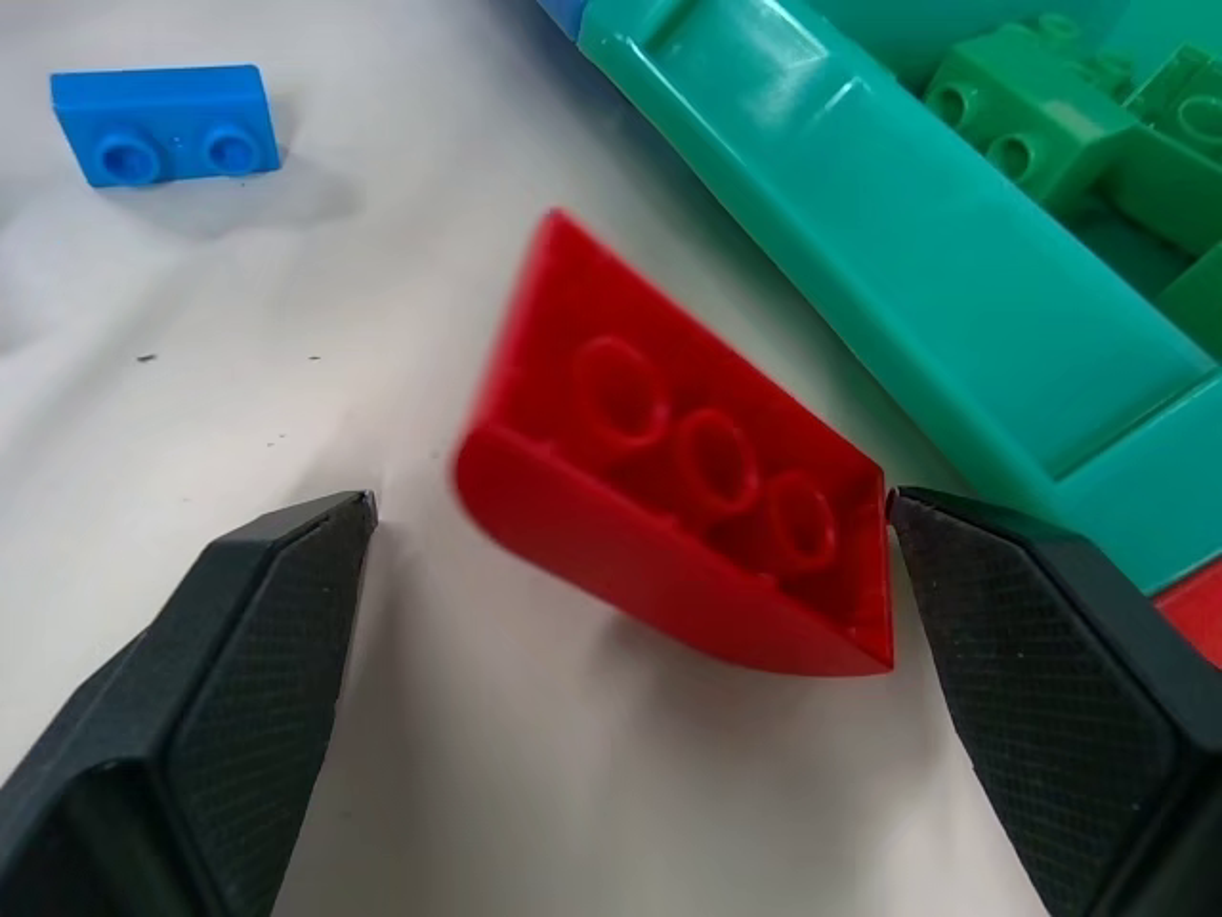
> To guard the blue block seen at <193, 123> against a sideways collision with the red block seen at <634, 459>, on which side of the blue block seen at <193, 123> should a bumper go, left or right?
right
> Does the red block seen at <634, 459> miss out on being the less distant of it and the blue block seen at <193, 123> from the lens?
no
